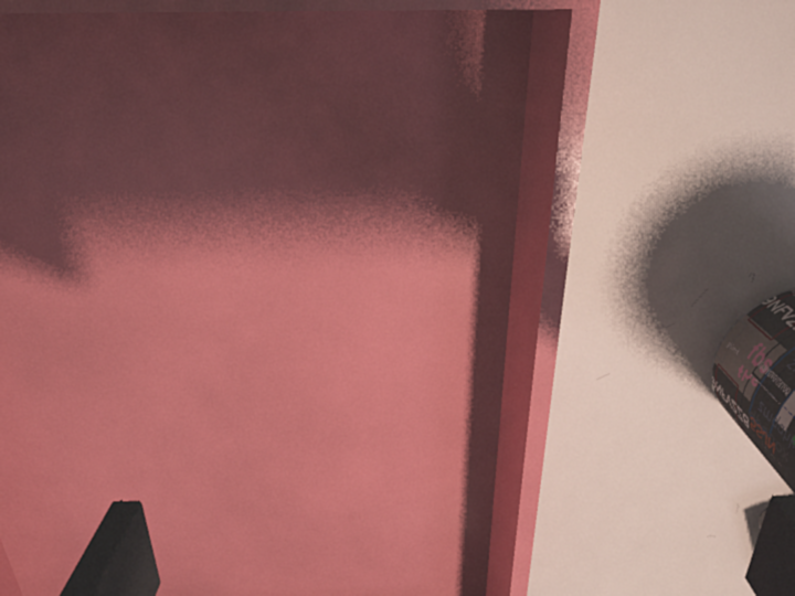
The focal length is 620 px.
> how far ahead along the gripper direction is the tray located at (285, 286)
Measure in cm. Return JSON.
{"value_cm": 8.7}
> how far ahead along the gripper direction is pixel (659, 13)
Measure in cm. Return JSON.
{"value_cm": 9.0}
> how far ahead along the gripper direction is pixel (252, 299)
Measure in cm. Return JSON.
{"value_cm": 8.7}
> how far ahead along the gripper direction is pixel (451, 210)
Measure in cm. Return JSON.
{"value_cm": 8.7}
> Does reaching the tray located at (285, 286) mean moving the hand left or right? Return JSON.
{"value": "left"}
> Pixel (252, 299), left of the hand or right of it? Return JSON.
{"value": "left"}
